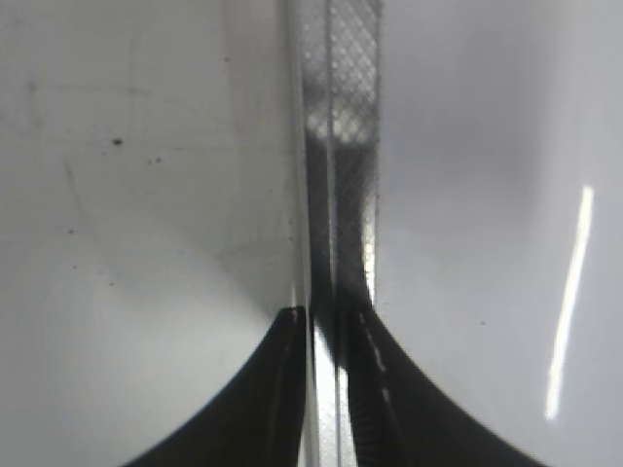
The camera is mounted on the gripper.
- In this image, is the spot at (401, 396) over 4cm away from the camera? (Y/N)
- Y
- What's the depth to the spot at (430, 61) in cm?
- 10.8cm
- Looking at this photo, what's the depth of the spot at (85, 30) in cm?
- 10.0cm
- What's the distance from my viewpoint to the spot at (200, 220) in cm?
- 11.8cm
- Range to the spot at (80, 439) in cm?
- 13.8cm
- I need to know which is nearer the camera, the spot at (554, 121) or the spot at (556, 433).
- the spot at (554, 121)
